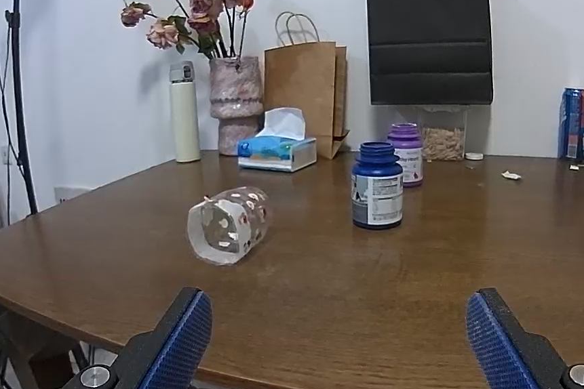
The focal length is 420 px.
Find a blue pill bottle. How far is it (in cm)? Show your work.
Pixel: (376, 186)
Edges: (351, 185), (402, 185)
Span in pixels = 402 - 351 = 51 px
Actual span ~ 6.2 cm
Distance = focal length * actual span / span in pixels = 420 * 6.2 / 51 = 51.1 cm
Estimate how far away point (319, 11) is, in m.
0.956
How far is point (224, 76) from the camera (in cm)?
93.3
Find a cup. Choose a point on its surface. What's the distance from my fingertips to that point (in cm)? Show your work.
Where the fingertips would meet: at (342, 294), depth ~ 12.9 cm
Cup: at (229, 224), depth ~ 40.3 cm
Forward = object depth - fingertip depth = 40.3 - 12.9 = 27.4 cm
Right of the fingertips ~ -10.9 cm
Down from the fingertips ~ 0.8 cm
Total distance = sqrt(forward**2 + right**2 + down**2) = sqrt(27.4**2 + (-10.9)**2 + 0.8**2) = 29.5 cm
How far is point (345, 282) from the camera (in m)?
0.374
